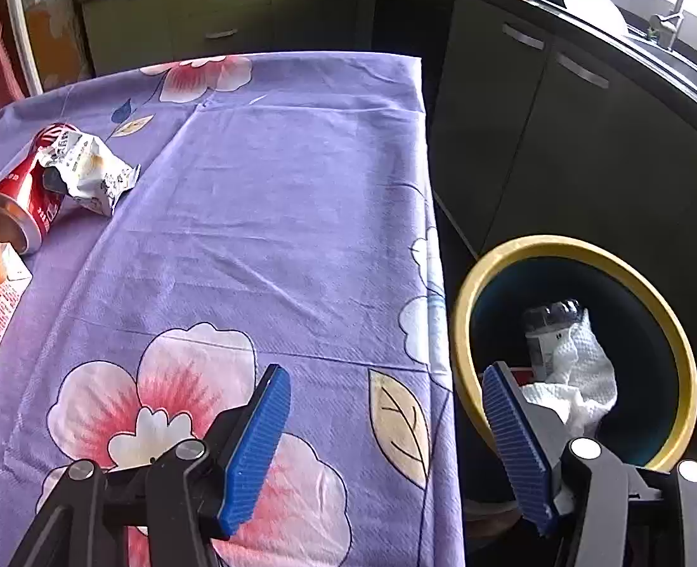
Can you tell how far the spot at column 115, row 398 is from the camera?
Answer: 17.5 cm
I'm checking: the spot at column 623, row 246 further than 100 cm from the camera? (yes/no)
Answer: no
Could you estimate how far the spot at column 453, row 282 is from the camera?
Answer: 107.8 cm
I want to know how far the spot at column 627, row 72 is from the spot at column 492, row 526.
Answer: 72.4 cm
What's the depth of the spot at column 492, row 526 in this frame?
Answer: 44.5 cm
Of the spot at column 555, row 120 and the spot at column 627, row 72, which sits deeper in the scene?
Answer: the spot at column 555, row 120
What depth does the camera see the spot at column 149, row 89 at?
Answer: 38.4 cm
